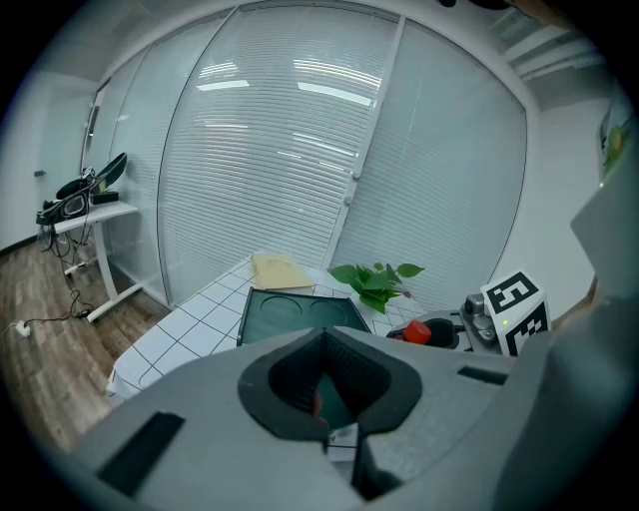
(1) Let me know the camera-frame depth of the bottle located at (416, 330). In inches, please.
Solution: Estimated at 5.9 in.
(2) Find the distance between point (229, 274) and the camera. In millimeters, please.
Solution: Its depth is about 440 mm.
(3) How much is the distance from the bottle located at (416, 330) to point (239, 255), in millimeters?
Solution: About 797 mm apart.
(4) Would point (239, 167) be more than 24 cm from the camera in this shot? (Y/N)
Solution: Y
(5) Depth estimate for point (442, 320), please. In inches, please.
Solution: It's 6.5 in away.
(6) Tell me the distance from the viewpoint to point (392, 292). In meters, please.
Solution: Somewhere near 0.367 m.
